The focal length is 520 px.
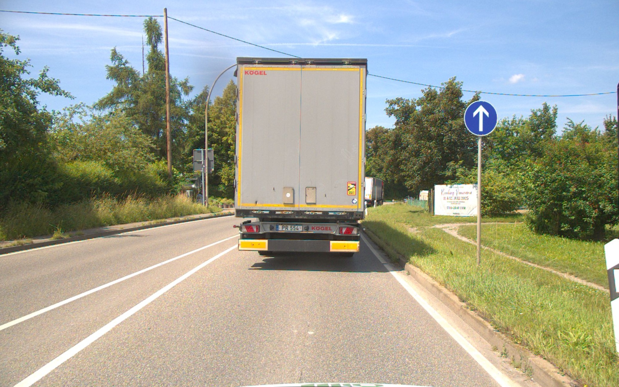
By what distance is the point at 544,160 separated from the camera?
1802 centimetres

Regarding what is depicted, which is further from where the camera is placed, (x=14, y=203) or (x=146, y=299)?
(x=14, y=203)

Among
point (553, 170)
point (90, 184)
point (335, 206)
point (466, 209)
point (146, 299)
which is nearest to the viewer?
point (146, 299)

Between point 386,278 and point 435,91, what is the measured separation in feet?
96.9

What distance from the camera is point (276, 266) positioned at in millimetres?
10617

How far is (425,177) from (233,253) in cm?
2484

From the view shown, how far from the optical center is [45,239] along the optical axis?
590 inches

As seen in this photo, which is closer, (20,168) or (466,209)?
(20,168)

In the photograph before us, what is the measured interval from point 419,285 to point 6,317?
19.8ft

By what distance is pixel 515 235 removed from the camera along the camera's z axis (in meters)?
19.1

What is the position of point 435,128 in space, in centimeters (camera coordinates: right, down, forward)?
(785, -384, 3375)

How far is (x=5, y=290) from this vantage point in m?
7.79

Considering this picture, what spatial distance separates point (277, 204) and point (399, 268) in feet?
9.46

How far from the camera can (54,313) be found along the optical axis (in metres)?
6.46

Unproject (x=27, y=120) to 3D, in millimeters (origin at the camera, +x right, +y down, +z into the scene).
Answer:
(-8631, -2015, 15653)

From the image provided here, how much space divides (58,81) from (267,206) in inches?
376

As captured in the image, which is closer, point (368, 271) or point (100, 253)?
point (368, 271)

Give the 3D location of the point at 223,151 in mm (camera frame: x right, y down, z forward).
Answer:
(-10487, -4278, 59846)

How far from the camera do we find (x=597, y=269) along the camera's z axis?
11.7 meters

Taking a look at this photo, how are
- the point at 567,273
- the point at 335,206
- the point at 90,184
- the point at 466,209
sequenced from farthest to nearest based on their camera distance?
the point at 466,209
the point at 90,184
the point at 567,273
the point at 335,206

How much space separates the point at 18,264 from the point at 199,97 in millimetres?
32150

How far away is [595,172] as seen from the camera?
16.2 metres

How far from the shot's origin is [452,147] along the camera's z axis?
3443cm
